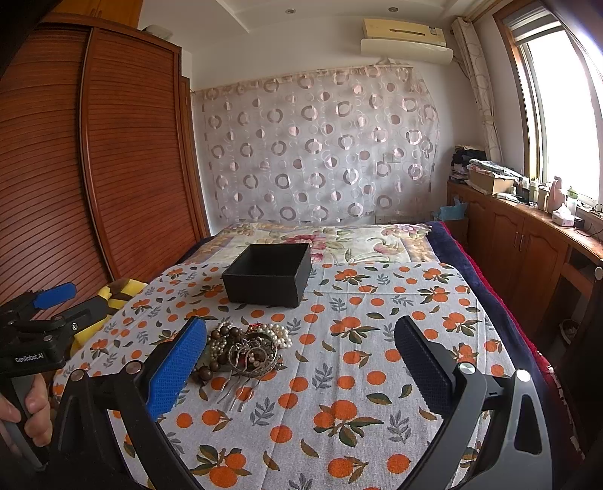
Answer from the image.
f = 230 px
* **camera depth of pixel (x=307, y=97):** 176.3 cm
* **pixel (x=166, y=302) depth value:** 40.5 cm
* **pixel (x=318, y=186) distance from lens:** 211.3 cm
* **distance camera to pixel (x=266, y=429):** 18.0 cm
